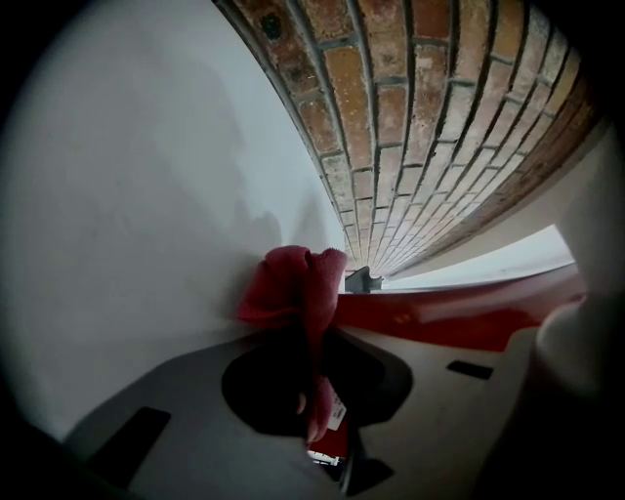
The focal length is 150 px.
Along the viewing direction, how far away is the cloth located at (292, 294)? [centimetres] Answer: I'd say 10.5 centimetres.
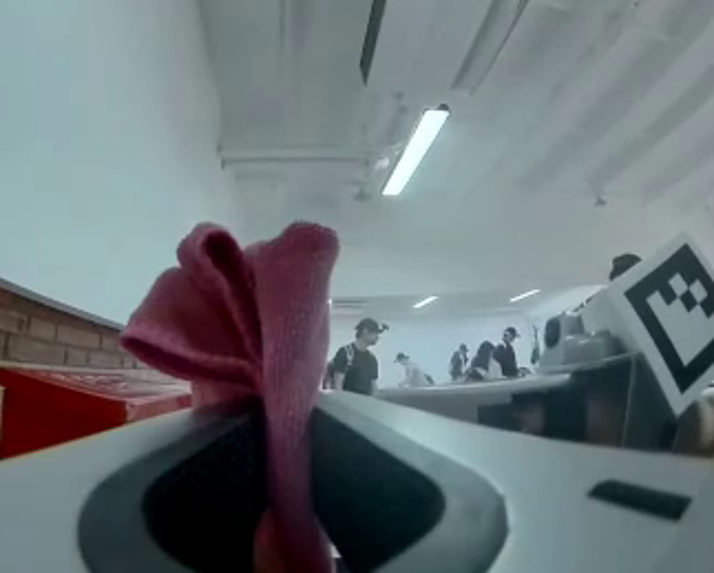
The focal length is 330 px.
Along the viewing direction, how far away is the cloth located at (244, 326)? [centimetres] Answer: I'd say 9.7 centimetres.
